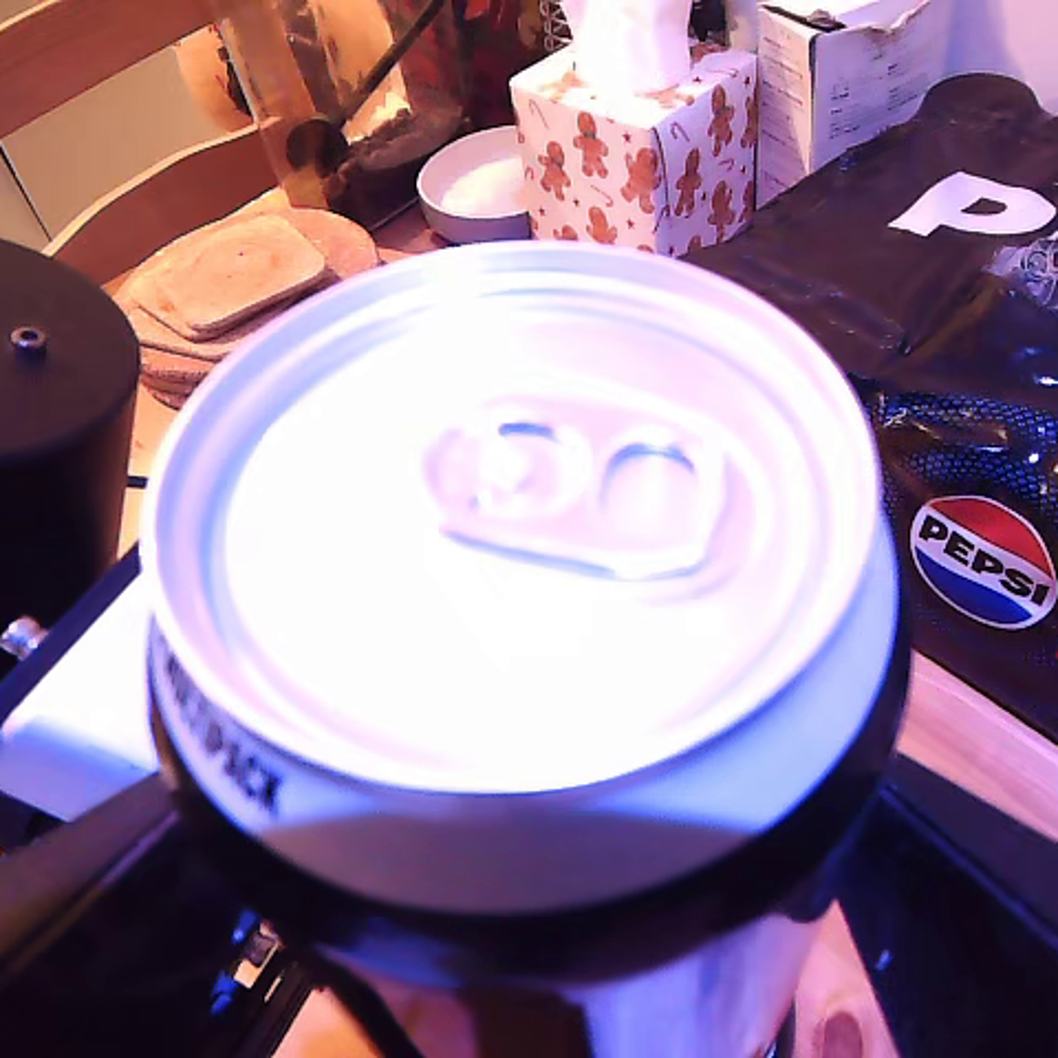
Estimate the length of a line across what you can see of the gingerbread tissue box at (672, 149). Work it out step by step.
Physical size ≈ 14.4 cm
Opposite edges: (522, 147), (755, 151)
Size in the image = √((755 − 522)² + (151 − 147)²) = 233 px
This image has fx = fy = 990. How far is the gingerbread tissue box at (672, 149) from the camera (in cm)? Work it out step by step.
Depth = focal length × physical size ÷ size in the image = 990 × 14.4 ÷ 233 = 61.2 cm
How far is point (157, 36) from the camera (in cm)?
78.5
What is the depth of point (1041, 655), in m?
0.387
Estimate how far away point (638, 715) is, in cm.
7.2
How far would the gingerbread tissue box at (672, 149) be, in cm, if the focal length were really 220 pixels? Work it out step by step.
Depth = focal length × physical size ÷ size in the image = 220 × 14.4 ÷ 233 = 13.6 cm
